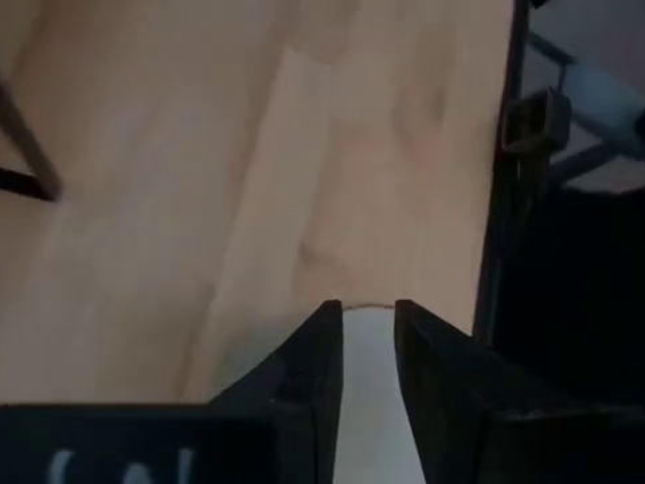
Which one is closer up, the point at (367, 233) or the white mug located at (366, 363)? The white mug located at (366, 363)
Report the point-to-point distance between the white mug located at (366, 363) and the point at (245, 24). About 0.244 m
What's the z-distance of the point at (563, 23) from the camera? About 1.756 m
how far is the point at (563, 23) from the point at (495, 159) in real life About 1.824 m
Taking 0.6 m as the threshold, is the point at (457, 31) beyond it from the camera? No
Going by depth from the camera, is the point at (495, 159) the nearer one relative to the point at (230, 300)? No
